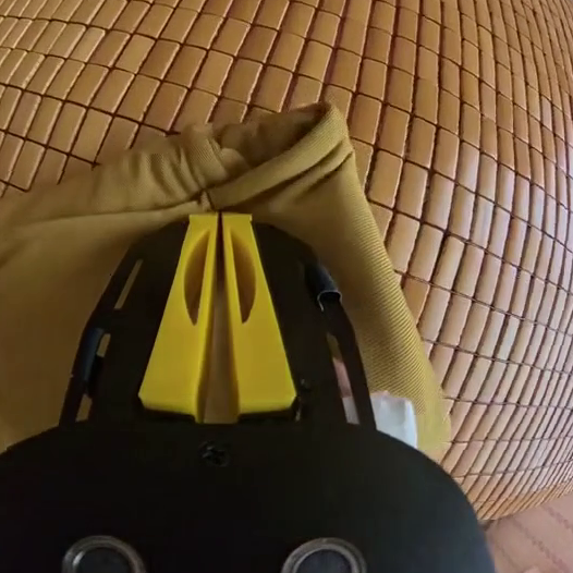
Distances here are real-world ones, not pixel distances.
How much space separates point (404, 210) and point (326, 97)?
0.10 meters

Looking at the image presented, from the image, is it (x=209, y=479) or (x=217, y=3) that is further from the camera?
(x=217, y=3)

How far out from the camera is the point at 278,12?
0.613ft

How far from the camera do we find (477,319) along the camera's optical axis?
0.24 metres

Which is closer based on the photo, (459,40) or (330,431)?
(330,431)

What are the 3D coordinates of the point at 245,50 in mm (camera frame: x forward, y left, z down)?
(186, 24, -178)

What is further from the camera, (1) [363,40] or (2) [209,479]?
(1) [363,40]

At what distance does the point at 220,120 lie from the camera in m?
0.19

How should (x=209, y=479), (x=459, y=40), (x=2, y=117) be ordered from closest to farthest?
(x=209, y=479)
(x=2, y=117)
(x=459, y=40)

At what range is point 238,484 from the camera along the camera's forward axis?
4.8 centimetres

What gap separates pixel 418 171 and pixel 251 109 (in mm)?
136

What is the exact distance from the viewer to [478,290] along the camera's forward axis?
240mm

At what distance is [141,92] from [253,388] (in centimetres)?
21.8

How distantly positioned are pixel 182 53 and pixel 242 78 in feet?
0.18

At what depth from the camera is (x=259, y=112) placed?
192mm

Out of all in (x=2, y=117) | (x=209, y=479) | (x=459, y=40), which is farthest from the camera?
(x=459, y=40)

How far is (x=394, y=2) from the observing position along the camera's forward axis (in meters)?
0.20

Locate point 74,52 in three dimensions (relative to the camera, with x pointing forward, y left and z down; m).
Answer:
(0.160, 0.172, -0.191)

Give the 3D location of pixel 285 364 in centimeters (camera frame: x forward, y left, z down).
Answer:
(7.3, 0.0, 1.8)

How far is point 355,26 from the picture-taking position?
0.653 feet

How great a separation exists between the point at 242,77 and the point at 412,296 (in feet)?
0.67

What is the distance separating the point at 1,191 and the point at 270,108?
22.6 centimetres

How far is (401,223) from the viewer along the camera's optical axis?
217 mm
